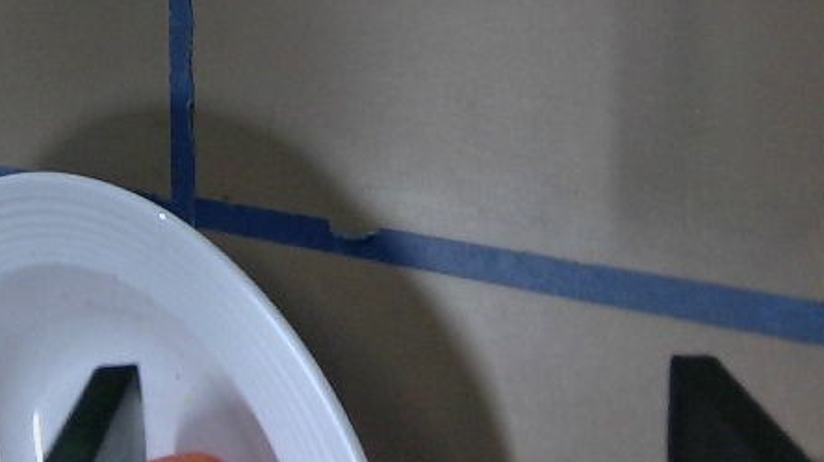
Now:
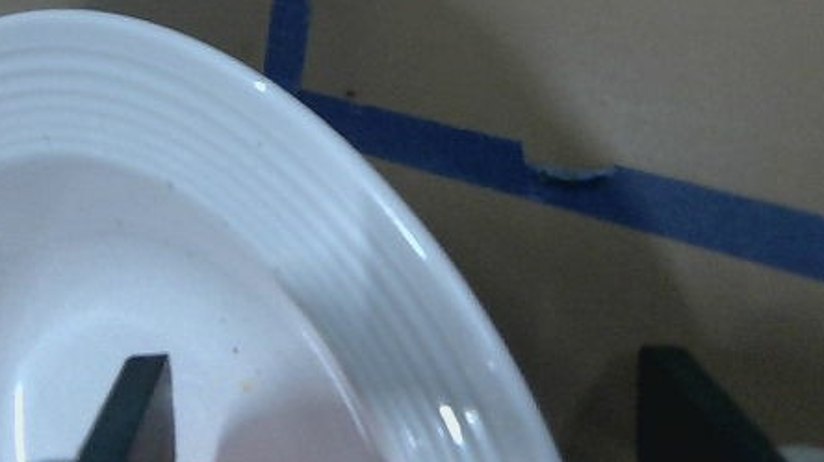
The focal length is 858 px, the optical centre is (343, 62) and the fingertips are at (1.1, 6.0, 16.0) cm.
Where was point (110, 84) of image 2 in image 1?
[69, 217]
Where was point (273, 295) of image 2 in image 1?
[193, 337]
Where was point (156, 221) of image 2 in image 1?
[112, 299]
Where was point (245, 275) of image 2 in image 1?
[175, 327]
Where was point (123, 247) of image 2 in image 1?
[95, 318]
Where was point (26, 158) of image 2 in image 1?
[21, 268]
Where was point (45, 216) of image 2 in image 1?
[39, 303]
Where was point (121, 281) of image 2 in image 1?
[97, 341]
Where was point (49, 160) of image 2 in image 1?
[36, 268]
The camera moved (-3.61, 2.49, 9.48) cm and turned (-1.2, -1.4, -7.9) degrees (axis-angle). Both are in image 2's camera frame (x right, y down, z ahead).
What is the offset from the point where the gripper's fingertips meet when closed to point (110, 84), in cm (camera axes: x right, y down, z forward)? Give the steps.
Same point in image 1: (69, 217)
Lens distortion: small
Corrected for the turn = (69, 217) rotated by (1.2, 1.4, 7.9) degrees = (75, 160)
Shift in y = 160 - 84 = 76 px
Pixels from centre = 160 - 62 = 98 px
Depth = (focal length × move down - pixels from centre × move ahead) / shift = (858 × 2.49 - 98 × 9.48) / 76 = (2136.42 - 929.04) / 76 = 1207.38 / 76 = 15.9 cm
Right of the camera = (x - centre x) × depth / focal length = (110 - 343) × 15.9 / 858 = -4.3 cm
Down from the camera = (y - centre y) × depth / focal length = (84 - 62) × 15.9 / 858 = 0.4 cm
Offset = (right, down, depth) - fingertips = (-4.3, 0.4, 15.9) - (1.1, 6.0, 16.0) = (-5.4, -5.6, -0.1) cm
Between the fingers? no
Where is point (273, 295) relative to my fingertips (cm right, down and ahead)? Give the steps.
Same point in image 1: (193, 337)
Lens distortion: small
Corrected for the turn = (193, 337) rotated by (1.2, 1.4, 7.9) degrees = (181, 295)
Shift in x = 181 - 273 = -92 px
Pixels from centre = 181 - 343 = -162 px
Depth = (focal length × move right - pixels from centre × move ahead) / shift = (858 × (-3.61) - (-162) × 9.48) / (-92) = (-3097.38 - (-1535.76)) / (-92) = -1561.62 / (-92) = 17.0 cm
Right of the camera = (x - centre x) × depth / focal length = (273 - 343) × 17.0 / 858 = -1.4 cm
Down from the camera = (y - centre y) × depth / focal length = (295 - 62) × 17.0 / 858 = 4.6 cm
Offset = (right, down, depth) - fingertips = (-1.4, 4.6, 17.0) - (1.1, 6.0, 16.0) = (-2.5, -1.4, 1.0) cm
Between the fingers? maybe
